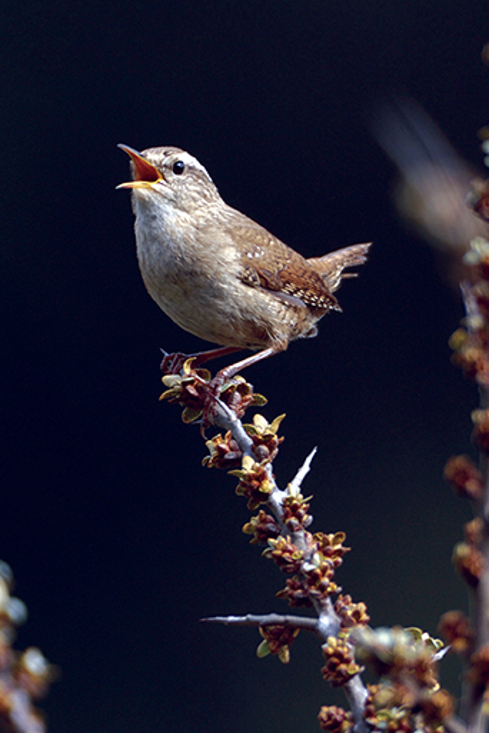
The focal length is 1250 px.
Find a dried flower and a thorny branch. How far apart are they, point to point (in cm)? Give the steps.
Dried flower: pixel (339, 662), depth ≈ 38.2 cm
Thorny branch: pixel (313, 576), depth ≈ 40.6 cm
Difference across the image ≈ 2.3 cm
Depth difference = 40.6 - 38.2 = 2.4 cm
Distance = √(difference across the image² + depth difference²) = √(2.3² + 2.4²) = 3.3 cm
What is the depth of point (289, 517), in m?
0.42
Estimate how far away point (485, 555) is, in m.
0.31
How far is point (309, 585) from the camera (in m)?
0.41
